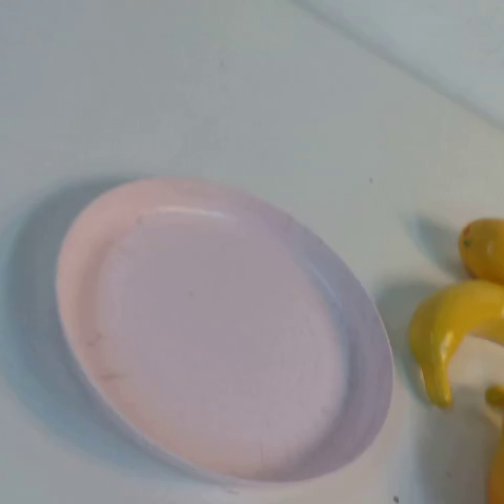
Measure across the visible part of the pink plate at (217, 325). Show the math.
Actual span ~ 18.3 cm
Edge pixels: (115, 187), (328, 472)
Apparent span = sqrt((328 - 115)**2 + (472 - 187)**2) = 356 px
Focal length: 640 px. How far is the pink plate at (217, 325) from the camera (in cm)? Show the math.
Distance from the camera = focal length * actual span / apparent span = 640 * 18.3 / 356 = 32.9 cm
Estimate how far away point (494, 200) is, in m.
0.698
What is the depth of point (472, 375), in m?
0.443
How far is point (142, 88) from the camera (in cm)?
44.1
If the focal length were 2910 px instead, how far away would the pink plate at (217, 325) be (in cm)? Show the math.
Distance from the camera = focal length * actual span / apparent span = 2910 * 18.3 / 356 = 149.6 cm
